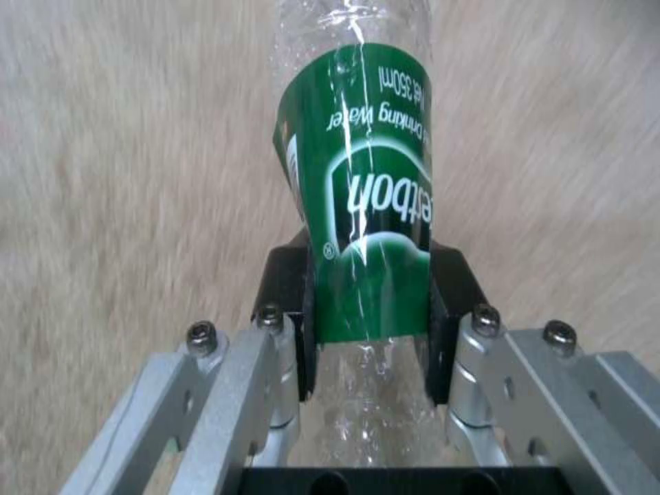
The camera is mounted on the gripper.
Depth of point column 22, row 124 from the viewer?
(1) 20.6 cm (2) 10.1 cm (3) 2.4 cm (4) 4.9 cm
(1) 20.6 cm
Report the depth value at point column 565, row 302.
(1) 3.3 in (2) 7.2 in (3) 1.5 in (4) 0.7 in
(2) 7.2 in
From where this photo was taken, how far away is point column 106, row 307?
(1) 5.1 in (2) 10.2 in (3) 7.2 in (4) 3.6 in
(3) 7.2 in
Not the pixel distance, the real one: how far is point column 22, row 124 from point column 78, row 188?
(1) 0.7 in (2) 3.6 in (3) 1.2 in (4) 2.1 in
(4) 2.1 in
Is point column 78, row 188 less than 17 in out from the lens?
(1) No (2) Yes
(2) Yes
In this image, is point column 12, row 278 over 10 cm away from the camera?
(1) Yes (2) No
(1) Yes
